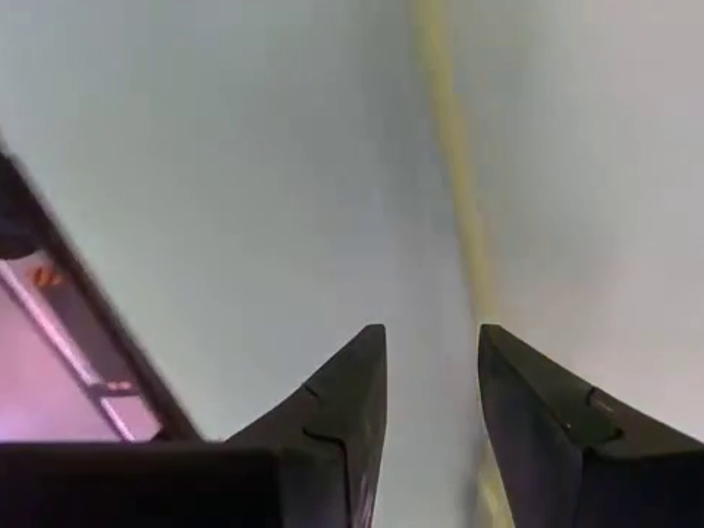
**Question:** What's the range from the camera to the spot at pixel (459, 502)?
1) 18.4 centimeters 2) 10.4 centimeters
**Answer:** 1) 18.4 centimeters

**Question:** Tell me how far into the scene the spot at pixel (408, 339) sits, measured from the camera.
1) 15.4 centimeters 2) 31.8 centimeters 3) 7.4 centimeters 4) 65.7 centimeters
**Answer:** 1) 15.4 centimeters

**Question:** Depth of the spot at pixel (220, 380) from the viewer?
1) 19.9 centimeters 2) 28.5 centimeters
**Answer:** 1) 19.9 centimeters

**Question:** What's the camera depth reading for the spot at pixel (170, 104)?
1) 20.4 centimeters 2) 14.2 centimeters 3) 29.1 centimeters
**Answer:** 2) 14.2 centimeters

